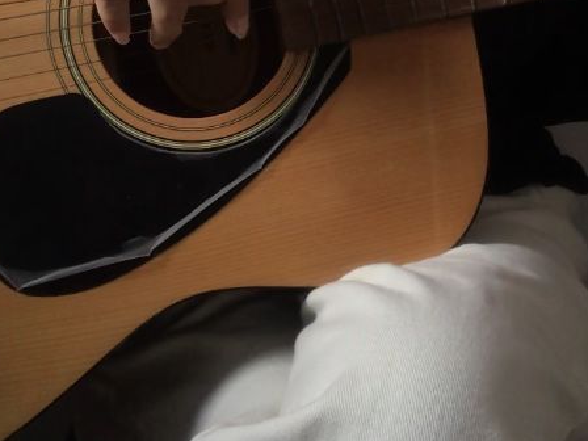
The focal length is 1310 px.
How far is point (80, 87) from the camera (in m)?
0.635
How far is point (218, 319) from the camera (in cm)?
66.2
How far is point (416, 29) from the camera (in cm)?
65.1
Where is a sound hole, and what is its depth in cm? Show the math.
Position in the image: (196, 55)
Edge pixels: (106, 71), (280, 41)
Size in the image = sqrt((280 - 106)^2 + (71 - 41)^2) = 177 px
True size ≈ 9.6 cm
Distance from the camera = focal length * true size / size in the image = 1310 * 9.6 / 177 = 71.1 cm
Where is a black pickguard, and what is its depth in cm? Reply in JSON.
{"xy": [104, 188], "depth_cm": 63.2}
